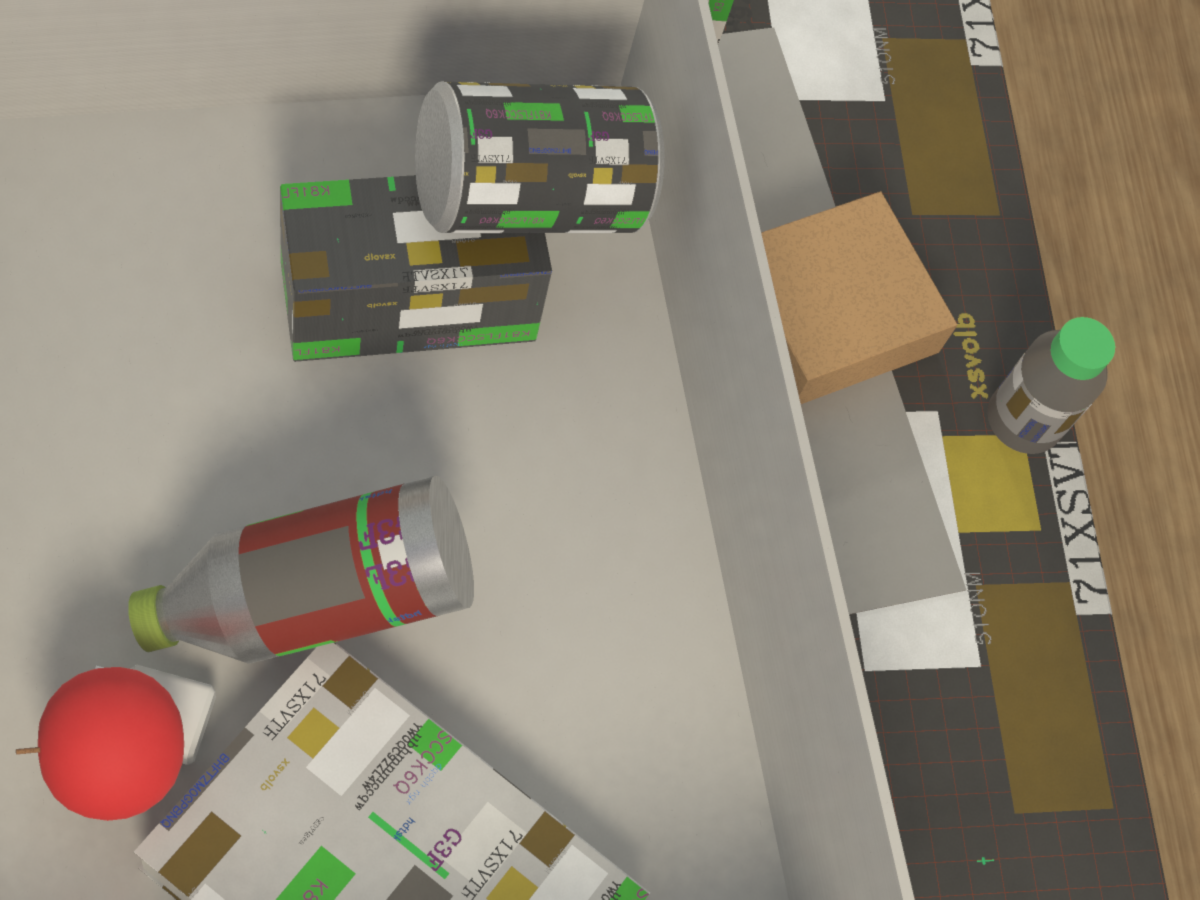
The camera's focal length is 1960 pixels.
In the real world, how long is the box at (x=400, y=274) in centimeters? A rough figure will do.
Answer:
approx. 13 centimetres
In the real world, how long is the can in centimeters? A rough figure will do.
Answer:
approx. 13 centimetres
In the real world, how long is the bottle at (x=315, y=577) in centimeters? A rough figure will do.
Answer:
approx. 16 centimetres
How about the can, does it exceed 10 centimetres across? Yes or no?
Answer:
no
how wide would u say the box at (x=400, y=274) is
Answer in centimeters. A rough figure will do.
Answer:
approx. 9 centimetres
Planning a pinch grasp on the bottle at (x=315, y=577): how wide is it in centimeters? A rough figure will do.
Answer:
approx. 6 centimetres
